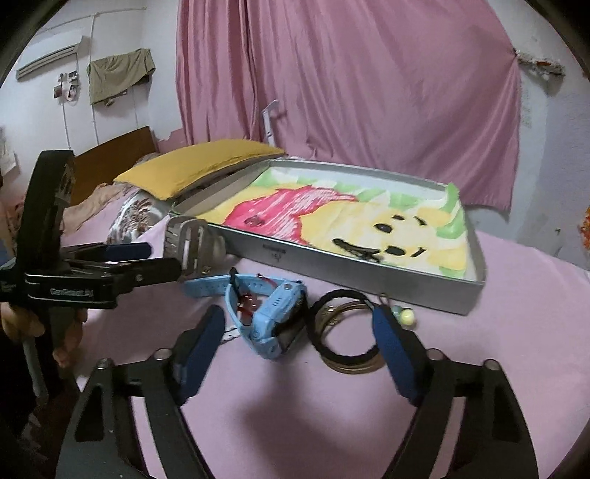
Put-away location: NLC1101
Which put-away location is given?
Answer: The put-away location is NLC1101.
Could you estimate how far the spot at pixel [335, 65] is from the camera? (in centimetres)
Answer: It's 95.6 centimeters away.
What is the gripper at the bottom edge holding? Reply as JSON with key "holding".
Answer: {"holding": null}
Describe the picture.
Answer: A gripper's black jaws reach toward a pale blue plastic item and some dark bands on a pink cloth, with a picture-covered box, a yellow pillow and a pink curtain behind, and a hand holding a black device at the left.
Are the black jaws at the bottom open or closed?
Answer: Open
